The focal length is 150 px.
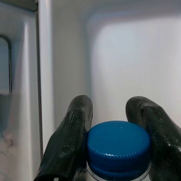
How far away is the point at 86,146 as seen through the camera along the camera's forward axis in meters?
0.063

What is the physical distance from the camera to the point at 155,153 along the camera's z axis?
0.061 m

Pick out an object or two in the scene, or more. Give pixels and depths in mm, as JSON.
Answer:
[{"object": "blue cap", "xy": [118, 150], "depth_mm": 58}]

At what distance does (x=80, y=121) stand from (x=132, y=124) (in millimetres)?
24

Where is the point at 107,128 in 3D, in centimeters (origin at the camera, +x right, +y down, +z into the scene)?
(0.8, 1.7, 6.8)

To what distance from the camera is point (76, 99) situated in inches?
3.71

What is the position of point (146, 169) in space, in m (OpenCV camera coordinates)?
(0.023, 0.032, 0.062)

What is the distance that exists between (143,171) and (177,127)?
23mm

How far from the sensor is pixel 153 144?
0.062m

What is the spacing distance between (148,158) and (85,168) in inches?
1.02

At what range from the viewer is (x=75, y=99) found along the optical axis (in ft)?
0.319

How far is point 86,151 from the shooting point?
63 millimetres

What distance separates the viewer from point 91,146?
6.1 cm

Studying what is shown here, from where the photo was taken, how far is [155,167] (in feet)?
0.202

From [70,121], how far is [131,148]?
1.11 inches
